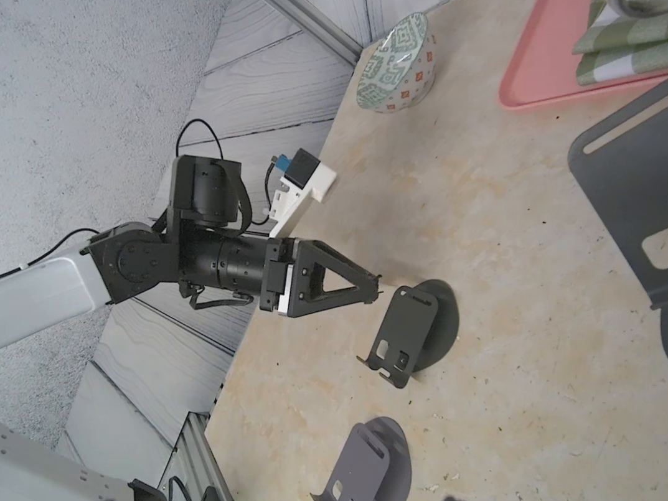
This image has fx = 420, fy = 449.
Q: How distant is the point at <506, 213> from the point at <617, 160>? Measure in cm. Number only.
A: 17.1
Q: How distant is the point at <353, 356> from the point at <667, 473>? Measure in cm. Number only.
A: 26.8
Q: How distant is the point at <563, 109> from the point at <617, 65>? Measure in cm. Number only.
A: 4.5
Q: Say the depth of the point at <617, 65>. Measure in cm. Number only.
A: 33.7
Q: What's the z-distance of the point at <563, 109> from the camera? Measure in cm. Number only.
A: 37.6
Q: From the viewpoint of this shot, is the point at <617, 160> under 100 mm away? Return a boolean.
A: false
